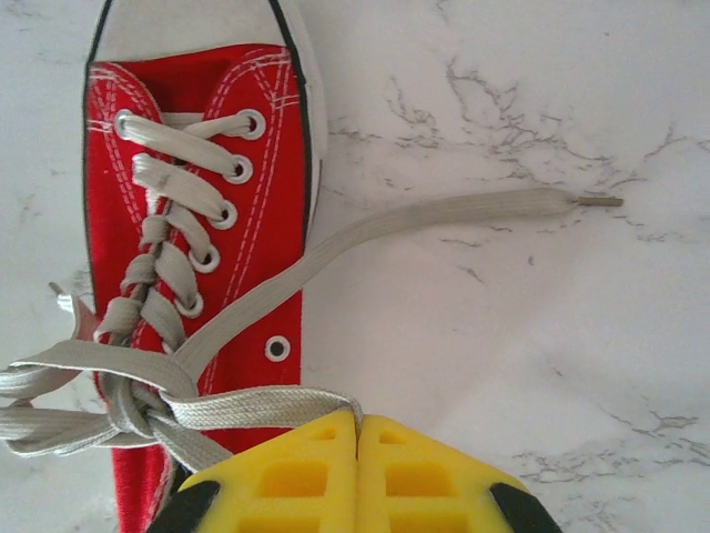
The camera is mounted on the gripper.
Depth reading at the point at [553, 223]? approximately 17.6 cm
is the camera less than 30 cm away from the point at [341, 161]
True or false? true
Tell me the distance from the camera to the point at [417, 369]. approximately 17.6 cm
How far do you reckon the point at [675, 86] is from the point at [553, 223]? approximately 7.6 cm
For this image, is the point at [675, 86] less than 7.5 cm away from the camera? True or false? false
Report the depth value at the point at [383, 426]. approximately 8.4 cm
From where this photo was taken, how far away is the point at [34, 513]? approximately 18.0 cm
